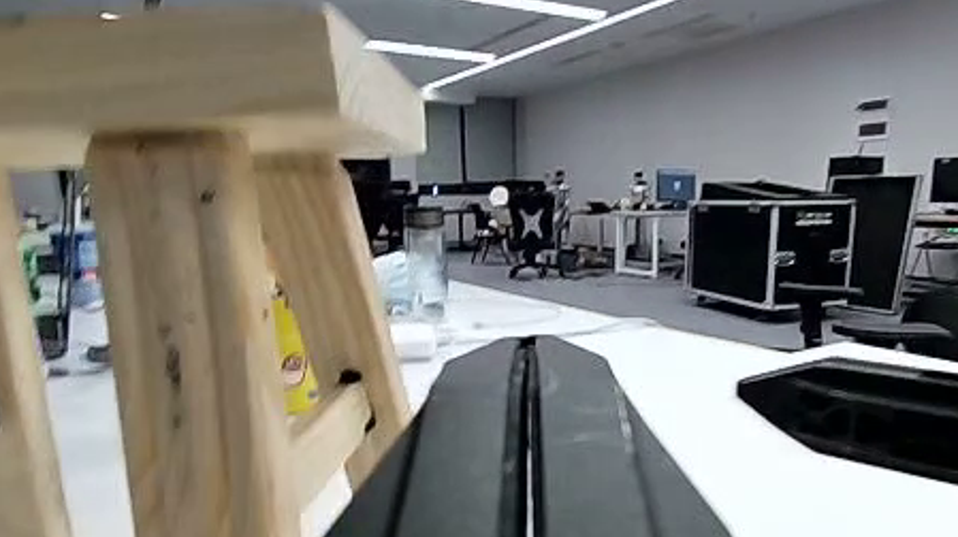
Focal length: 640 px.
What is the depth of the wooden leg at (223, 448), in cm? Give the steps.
True span ≈ 3.8 cm
Opposite edges: (127, 461), (288, 440)
Span in the image = √((288 − 127)² + (461 − 440)²) = 162 px
Distance = focal length × true span / span in the image = 640 × 3.8 / 162 = 15.0 cm
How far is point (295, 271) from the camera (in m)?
0.250
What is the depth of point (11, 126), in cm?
13.4
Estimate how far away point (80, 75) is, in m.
0.130
